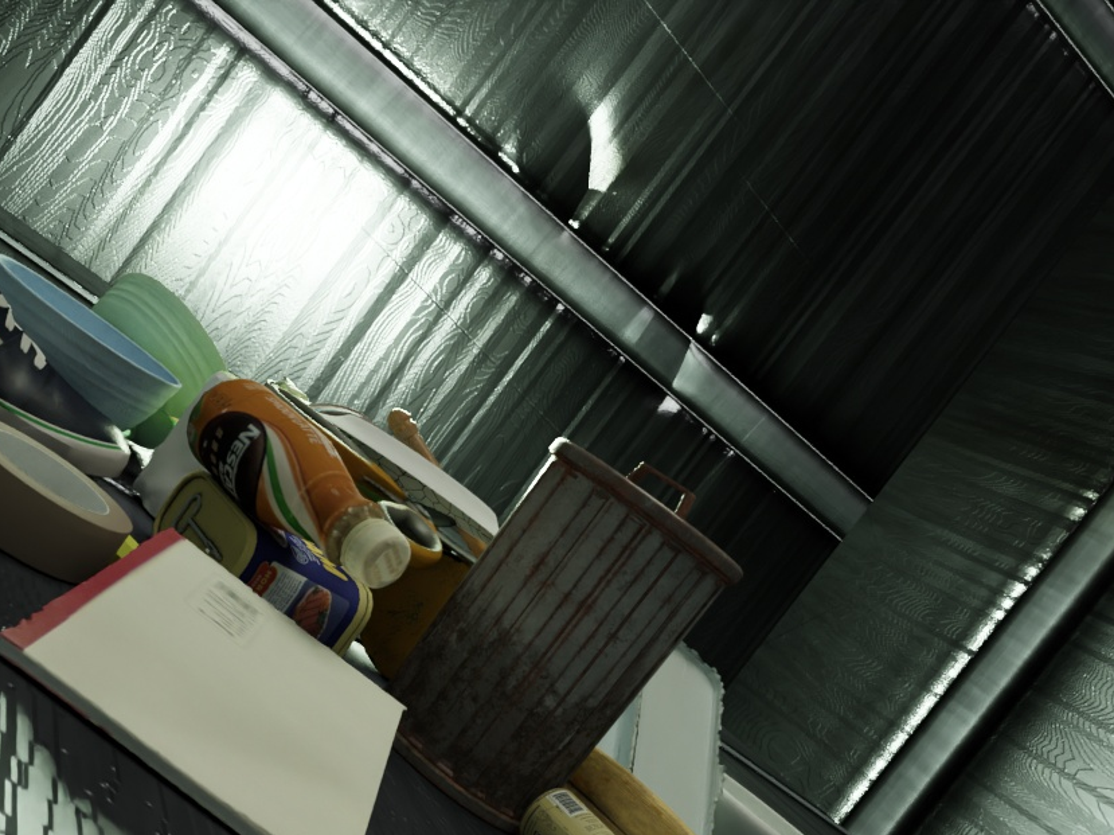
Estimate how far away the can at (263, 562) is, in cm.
72.4
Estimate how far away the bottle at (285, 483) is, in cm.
67.0
